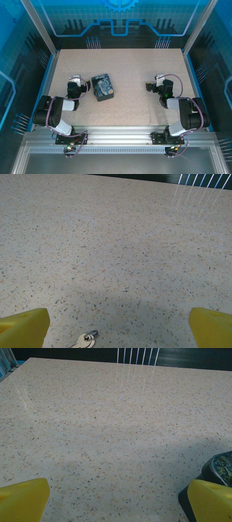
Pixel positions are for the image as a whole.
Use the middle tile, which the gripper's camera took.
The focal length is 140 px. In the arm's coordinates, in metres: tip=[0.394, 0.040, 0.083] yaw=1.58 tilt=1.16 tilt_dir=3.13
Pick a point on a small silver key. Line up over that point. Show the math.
Small silver key: pixel (85, 341)
Going straight down, the gripper lands at: (116, 339)
Error right in the picture ≈ -0.033 m
Error up in the picture ≈ -0.002 m
Picture right, in the arm's axes = (cos(yaw), sin(yaw)) = (cos(1.58), sin(1.58)) = (-0.009, 1.000)
Picture up, in the arm's axes = (-sin(yaw), cos(yaw)) = (-1.000, -0.009)
Move = error right × picture right + error up × picture up = -0.033 × (-0.009, 1.000) + (-0.002) × (-1.000, -0.009) = (0.002, -0.033) m
New position = tip + move = (0.394, 0.040) + (0.002, -0.033) = (0.396, 0.007) m
Length of the move = √(0.002² + (-0.033)²) = 0.033 m
Lined up already (within 0.02 m)? 0.033 ≥ 0.02, so no
